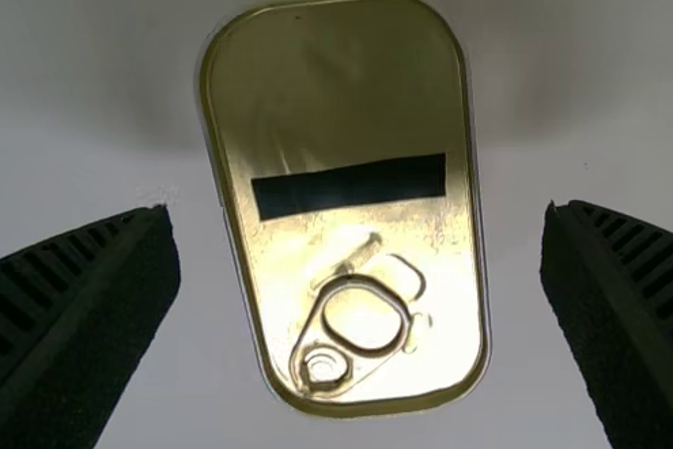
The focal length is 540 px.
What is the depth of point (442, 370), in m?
0.132
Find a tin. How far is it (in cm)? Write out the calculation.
Pixel: (350, 104)
Edges: (226, 219), (477, 191)
Size in pixels = sqrt((477 - 226)^2 + (219 - 191)^2) = 253 px
True size ≈ 5.8 cm
Depth = focal length * true size / size in pixels = 540 * 5.8 / 253 = 12.4 cm
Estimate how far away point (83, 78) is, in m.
0.154
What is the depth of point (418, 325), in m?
0.129
